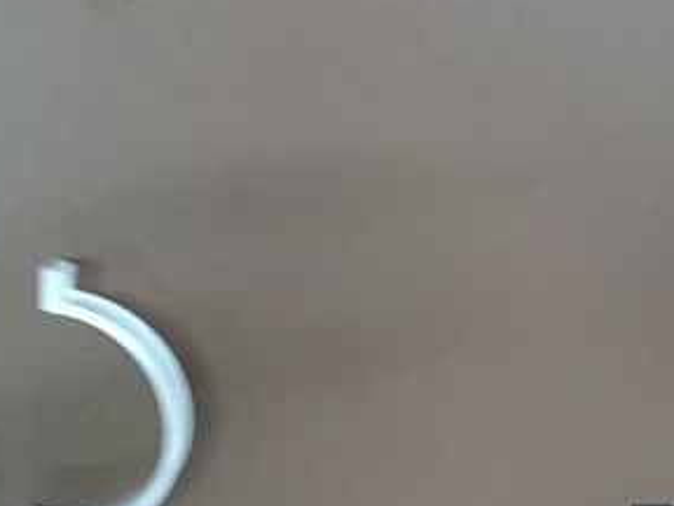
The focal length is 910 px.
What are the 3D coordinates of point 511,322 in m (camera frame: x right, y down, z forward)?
(0.105, 0.041, 0.542)

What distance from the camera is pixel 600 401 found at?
1.807 feet

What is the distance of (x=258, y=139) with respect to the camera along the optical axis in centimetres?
52.8

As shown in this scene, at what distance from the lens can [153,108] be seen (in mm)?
529

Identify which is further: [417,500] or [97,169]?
[417,500]

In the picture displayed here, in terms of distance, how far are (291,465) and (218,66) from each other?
0.249 m

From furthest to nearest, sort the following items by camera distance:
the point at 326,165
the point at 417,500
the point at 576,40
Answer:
the point at 417,500
the point at 326,165
the point at 576,40

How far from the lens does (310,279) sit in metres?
0.548

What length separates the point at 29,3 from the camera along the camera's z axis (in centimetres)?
52.0

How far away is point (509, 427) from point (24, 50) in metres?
0.363

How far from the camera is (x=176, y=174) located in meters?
0.538

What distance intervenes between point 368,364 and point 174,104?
192 mm

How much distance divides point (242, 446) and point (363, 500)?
0.084m

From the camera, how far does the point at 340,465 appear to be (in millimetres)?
579

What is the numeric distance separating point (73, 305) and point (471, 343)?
237 mm

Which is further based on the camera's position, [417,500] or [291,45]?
[417,500]

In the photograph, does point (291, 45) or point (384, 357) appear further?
point (384, 357)

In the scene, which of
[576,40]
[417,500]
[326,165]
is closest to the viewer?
[576,40]

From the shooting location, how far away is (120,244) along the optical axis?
554 millimetres

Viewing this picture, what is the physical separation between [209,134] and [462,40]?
15.5 cm

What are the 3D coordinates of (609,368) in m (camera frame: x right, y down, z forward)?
(0.166, 0.070, 0.544)

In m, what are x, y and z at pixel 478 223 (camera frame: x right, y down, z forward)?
(0.083, -0.017, 0.528)

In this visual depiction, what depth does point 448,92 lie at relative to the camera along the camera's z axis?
1.668 ft
